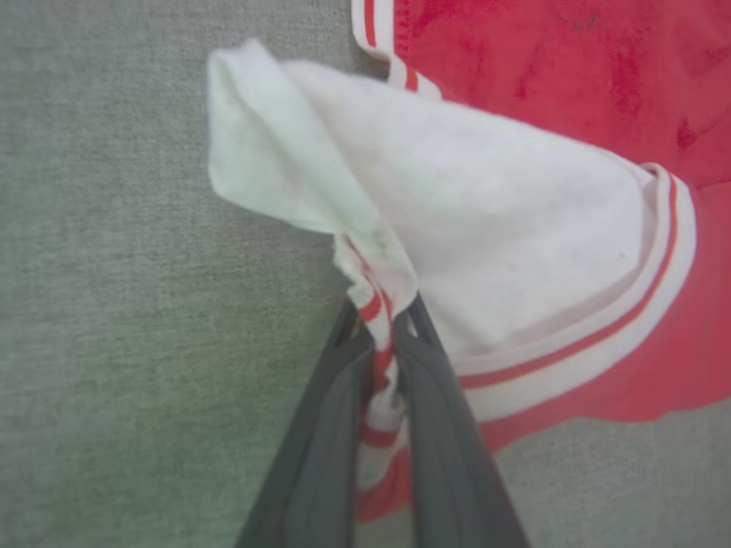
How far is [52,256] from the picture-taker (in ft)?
0.35

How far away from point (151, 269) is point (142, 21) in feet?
0.26

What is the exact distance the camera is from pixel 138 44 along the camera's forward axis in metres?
0.12

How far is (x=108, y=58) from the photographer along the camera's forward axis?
115mm

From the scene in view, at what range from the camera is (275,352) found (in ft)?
0.38

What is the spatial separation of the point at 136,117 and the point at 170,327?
64 millimetres

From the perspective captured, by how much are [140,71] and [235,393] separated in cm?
10.2

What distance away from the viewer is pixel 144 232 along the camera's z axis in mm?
111

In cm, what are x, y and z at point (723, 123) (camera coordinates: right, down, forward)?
(16.3, -6.9, 15.0)

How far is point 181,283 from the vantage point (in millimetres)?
111

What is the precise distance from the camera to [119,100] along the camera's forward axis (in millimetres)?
114

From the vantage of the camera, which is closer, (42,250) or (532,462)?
(42,250)

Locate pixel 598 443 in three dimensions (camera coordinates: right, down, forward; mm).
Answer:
(88, 64, 135)

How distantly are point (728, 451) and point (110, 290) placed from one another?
9.60 inches

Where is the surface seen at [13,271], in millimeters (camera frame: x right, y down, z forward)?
(-95, -1, 105)

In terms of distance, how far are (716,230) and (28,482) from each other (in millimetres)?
256

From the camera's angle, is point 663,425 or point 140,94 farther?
point 663,425

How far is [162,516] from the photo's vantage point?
106 millimetres

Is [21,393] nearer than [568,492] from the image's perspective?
Yes

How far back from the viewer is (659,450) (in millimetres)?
140

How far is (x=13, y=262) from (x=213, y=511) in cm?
8.7
